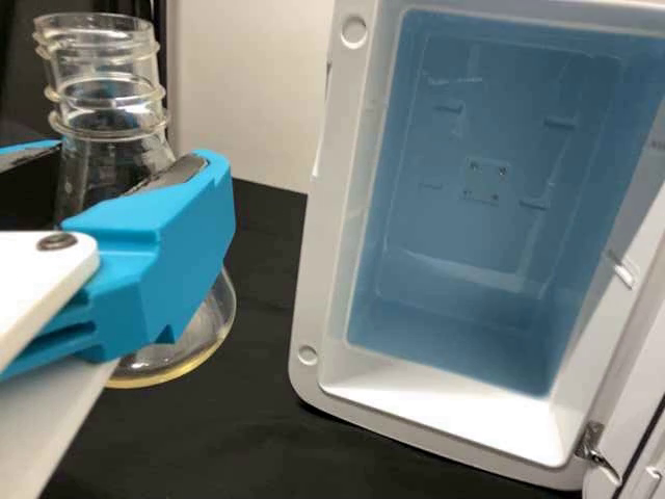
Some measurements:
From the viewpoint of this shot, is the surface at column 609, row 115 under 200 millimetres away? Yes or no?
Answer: no
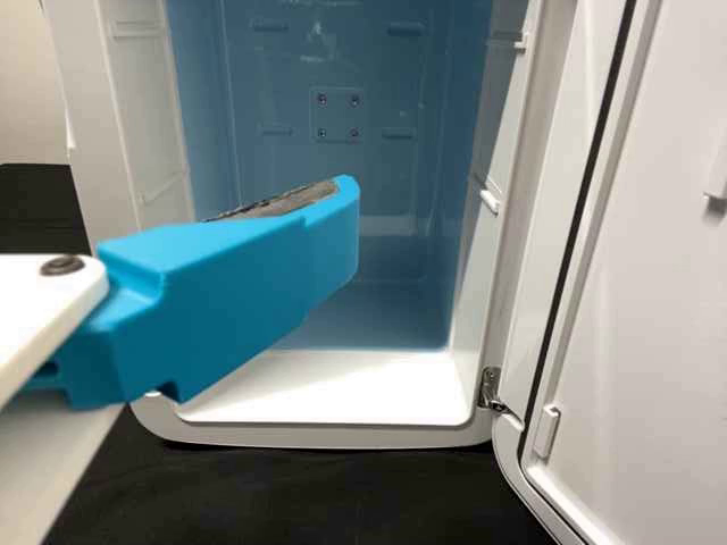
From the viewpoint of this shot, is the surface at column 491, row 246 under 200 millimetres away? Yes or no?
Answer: no
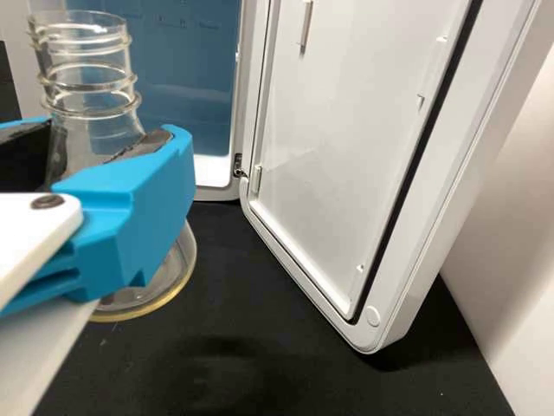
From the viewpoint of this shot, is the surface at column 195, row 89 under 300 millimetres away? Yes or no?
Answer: no
